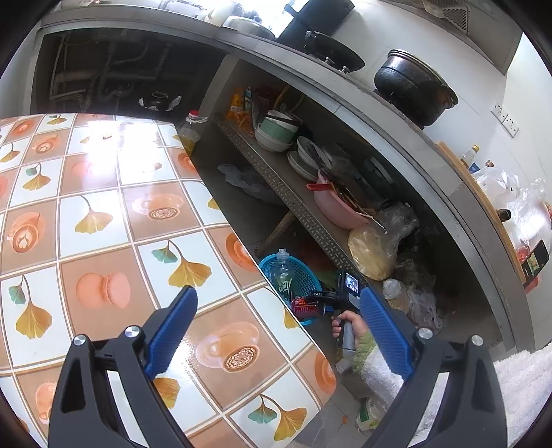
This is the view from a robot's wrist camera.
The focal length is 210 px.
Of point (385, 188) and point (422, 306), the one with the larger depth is point (385, 188).
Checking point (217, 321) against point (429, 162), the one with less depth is point (217, 321).
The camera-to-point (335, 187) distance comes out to 65.0 centimeters.
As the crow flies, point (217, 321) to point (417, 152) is 47.1 centimeters.
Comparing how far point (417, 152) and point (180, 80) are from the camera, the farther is point (180, 80).
